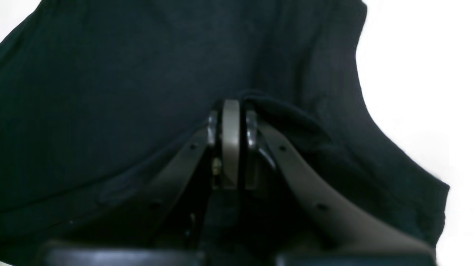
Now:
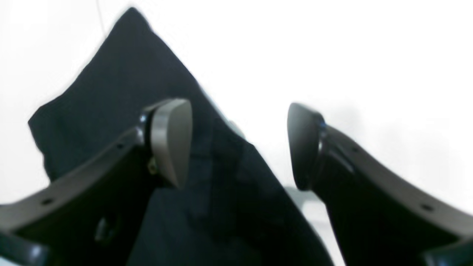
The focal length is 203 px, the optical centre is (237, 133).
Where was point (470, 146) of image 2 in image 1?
out of view
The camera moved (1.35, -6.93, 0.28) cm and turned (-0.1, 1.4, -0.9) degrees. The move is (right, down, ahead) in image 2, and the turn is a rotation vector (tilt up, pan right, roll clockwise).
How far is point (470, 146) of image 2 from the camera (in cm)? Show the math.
Match in image 1: out of view, so can't triangulate
Depth ≈ 15.6 cm
